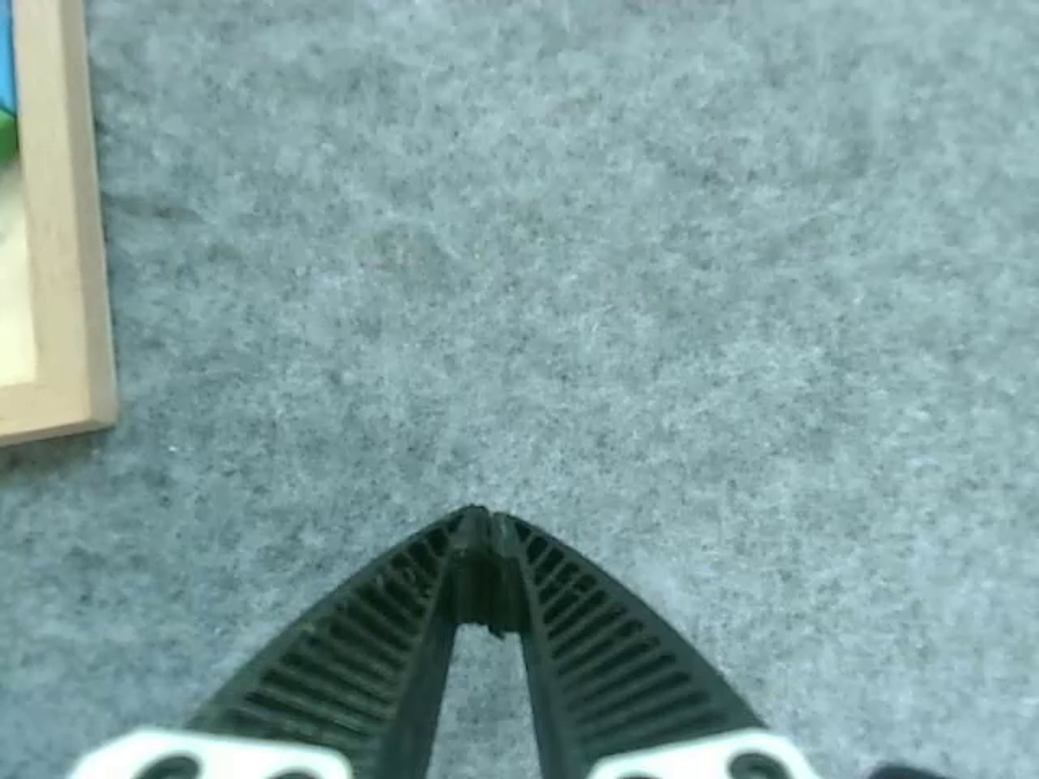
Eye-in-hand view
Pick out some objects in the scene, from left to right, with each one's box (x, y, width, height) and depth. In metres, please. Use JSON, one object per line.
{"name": "wooden tray", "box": [0, 0, 117, 445], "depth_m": 0.131}
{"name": "green block", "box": [0, 110, 18, 56], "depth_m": 0.139}

